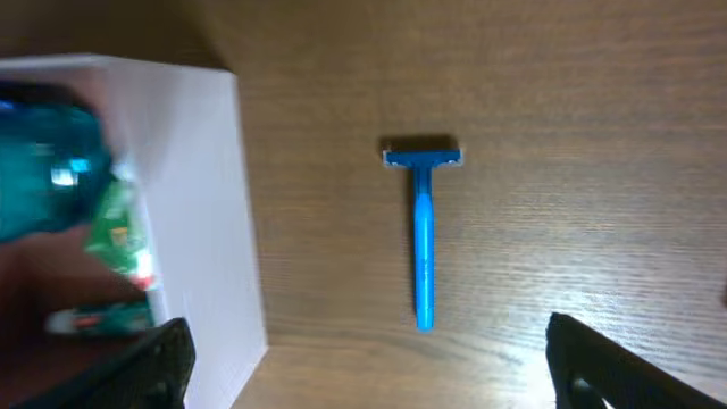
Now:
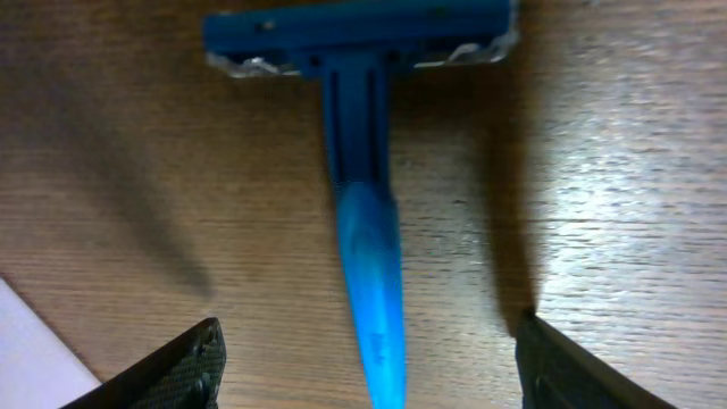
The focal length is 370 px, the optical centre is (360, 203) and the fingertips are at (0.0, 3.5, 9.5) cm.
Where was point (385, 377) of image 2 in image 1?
[426, 289]
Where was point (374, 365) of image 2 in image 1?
[421, 279]
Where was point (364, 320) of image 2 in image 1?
[419, 251]
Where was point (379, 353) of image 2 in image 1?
[424, 272]
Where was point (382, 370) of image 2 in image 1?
[424, 283]
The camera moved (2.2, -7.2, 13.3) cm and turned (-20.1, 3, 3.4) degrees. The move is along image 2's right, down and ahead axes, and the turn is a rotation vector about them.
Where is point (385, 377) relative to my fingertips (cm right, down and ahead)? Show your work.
Match in image 1: (426, 289)
Lens distortion: small
With the camera's turn undone = (426, 289) rotated by (20.1, -3, -3.4) degrees = (406, 154)
Parallax in y = 154 - 377 = -223 px
Pixels from centre = 154 - 203 = -49 px
Depth = (focal length · move down - pixels from centre · move ahead) / parallax = (370 · (-7.2) - (-49) · 13.3) / (-223) = (-2664 - (-651.7)) / (-223) = -2012.3 / (-223) = 9.0 cm
Right of the camera = (x - centre x) · depth / focal length = (385 - 360) · 9.0 / 370 = 0.6 cm
Down from the camera = (y - centre y) · depth / focal length = (377 - 203) · 9.0 / 370 = 4.2 cm
Offset = (right, down, depth) - fingertips = (0.6, 4.2, 9.0) - (0.0, 3.5, 9.5) = (0.6, 0.7, -0.5) cm
Between the fingers? yes
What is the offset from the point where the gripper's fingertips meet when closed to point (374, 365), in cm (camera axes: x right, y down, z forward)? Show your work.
Match in image 1: (421, 279)
Lens distortion: small
With the camera's turn undone = (421, 279) rotated by (20.1, -3, -3.4) degrees = (401, 145)
Parallax in y = 145 - 365 = -220 px
Pixels from centre = 145 - 203 = -58 px
Depth = (focal length · move down - pixels from centre · move ahead) / parallax = (370 · (-7.2) - (-58) · 13.3) / (-220) = (-2664 - (-771.4)) / (-220) = -1892.6 / (-220) = 8.6 cm
Right of the camera = (x - centre x) · depth / focal length = (374 - 360) · 8.6 / 370 = 0.3 cm
Down from the camera = (y - centre y) · depth / focal length = (365 - 203) · 8.6 / 370 = 3.8 cm
Offset = (right, down, depth) - fingertips = (0.3, 3.8, 8.6) - (0.0, 3.5, 9.5) = (0.3, 0.3, -0.9) cm
Between the fingers? yes
